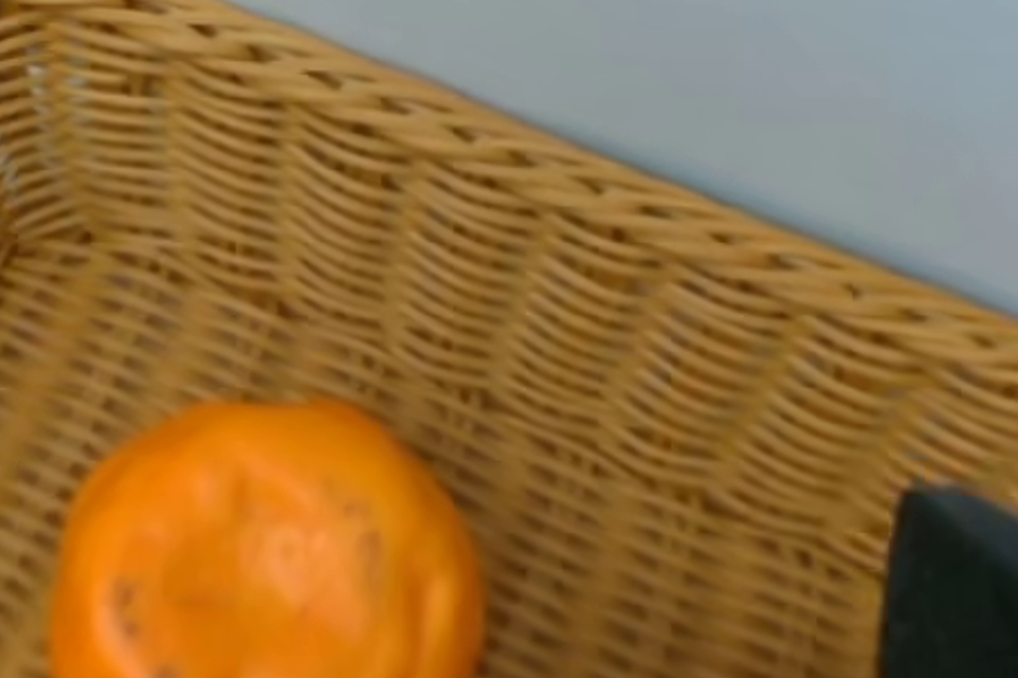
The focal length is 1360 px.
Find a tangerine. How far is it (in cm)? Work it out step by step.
Location: (264, 579)
Opposite edges: (55, 575), (479, 575)
Apparent size = 479 − 55 = 424 px
Physical size ≈ 6.8 cm
Distance = focal length × physical size / apparent size = 1360 × 6.8 / 424 = 21.8 cm
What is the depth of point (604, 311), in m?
0.260
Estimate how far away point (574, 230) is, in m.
0.247
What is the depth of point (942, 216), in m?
0.240
